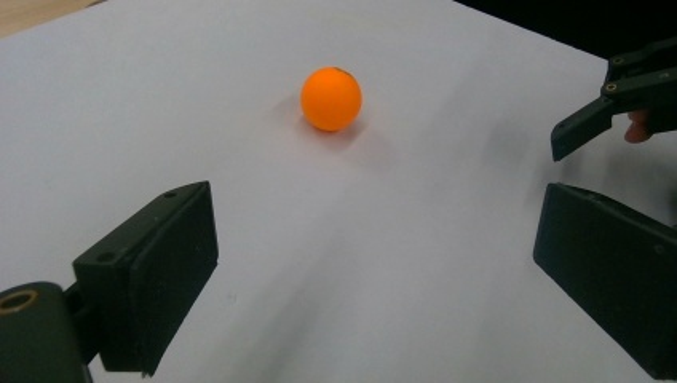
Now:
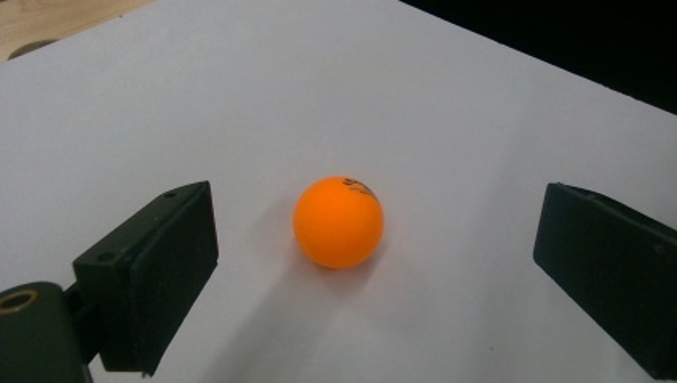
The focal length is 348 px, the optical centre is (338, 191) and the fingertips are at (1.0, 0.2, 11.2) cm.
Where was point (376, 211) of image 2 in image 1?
[355, 86]
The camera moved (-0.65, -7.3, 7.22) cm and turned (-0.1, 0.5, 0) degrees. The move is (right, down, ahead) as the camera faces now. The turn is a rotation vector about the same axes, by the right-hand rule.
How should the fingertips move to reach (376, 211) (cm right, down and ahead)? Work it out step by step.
Same point in image 1: (355, 86)
Lens distortion: small
With the camera's turn undone = (355, 86) rotated by (0.1, -0.5, 0) degrees = (352, 85)
Parallax in y = 85 - 211 = -126 px
Pixels from centre = 85 - 191 = -106 px
Depth = (focal length × move down - pixels from centre × move ahead) / parallax = (348 × (-7.3) - (-106) × 7.22) / (-126) = (-2540.4 - (-765.32)) / (-126) = -1775.08 / (-126) = 14.1 cm
Right of the camera = (x - centre x) × depth / focal length = (376 - 338) × 14.1 / 348 = 1.5 cm
Down from the camera = (y - centre y) × depth / focal length = (211 - 191) × 14.1 / 348 = 0.8 cm
From the fingertips = (right, down, depth) - fingertips = (1.5, 0.8, 14.1) - (1.0, 0.2, 11.2) = (0.5, 0.6, 2.9) cm
If I closed now, would that point be between the fingertips? no
